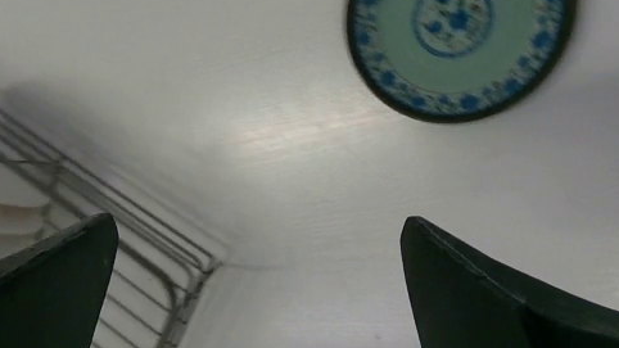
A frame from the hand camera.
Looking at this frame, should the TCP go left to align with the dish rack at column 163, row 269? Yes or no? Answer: Yes
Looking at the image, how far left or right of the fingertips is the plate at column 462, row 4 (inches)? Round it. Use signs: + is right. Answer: 5
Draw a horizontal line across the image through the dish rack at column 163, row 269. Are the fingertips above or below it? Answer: Above
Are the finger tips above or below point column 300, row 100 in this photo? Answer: Below
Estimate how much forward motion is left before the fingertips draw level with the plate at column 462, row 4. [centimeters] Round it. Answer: 23
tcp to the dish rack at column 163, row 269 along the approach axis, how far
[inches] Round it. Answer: 6
